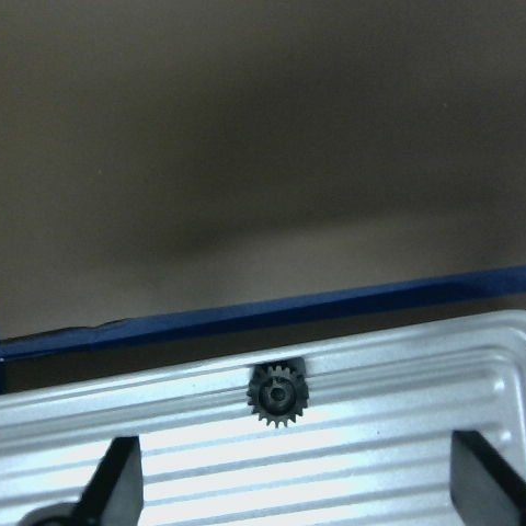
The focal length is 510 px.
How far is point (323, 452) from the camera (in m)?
0.19
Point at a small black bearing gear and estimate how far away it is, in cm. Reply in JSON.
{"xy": [278, 391], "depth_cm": 17.7}
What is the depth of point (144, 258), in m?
0.18
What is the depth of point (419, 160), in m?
0.18
